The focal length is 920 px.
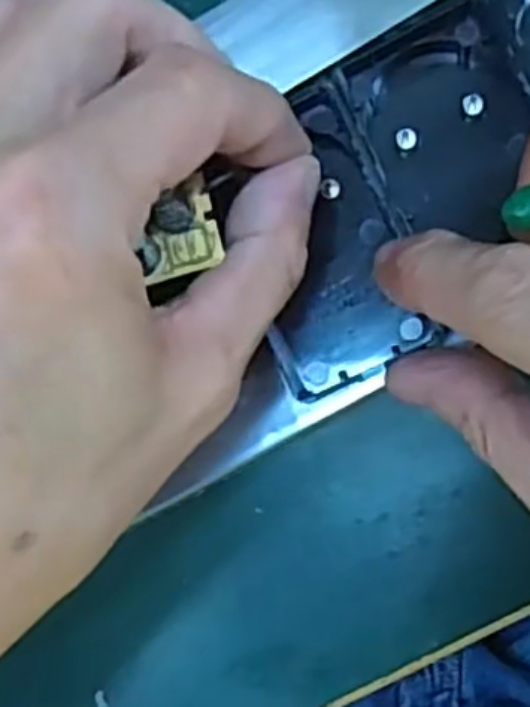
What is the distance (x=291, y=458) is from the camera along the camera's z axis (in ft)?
1.014

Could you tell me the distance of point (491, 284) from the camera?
7.06 inches

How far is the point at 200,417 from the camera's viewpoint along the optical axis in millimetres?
199

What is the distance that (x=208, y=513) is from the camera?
1.033 feet

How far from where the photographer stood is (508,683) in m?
0.400

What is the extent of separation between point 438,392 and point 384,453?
0.282 ft

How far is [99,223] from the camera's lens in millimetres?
162

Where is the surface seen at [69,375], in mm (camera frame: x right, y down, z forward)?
(-35, 4, 167)

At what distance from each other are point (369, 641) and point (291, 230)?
15.9 centimetres

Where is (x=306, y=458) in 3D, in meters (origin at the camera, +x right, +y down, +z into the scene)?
(0.014, 0.036, 0.308)

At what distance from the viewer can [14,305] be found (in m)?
0.158

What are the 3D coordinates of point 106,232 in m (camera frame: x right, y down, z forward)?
(-0.027, -0.020, 0.163)

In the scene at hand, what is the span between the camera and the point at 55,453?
0.172 metres

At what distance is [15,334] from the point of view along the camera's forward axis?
161mm
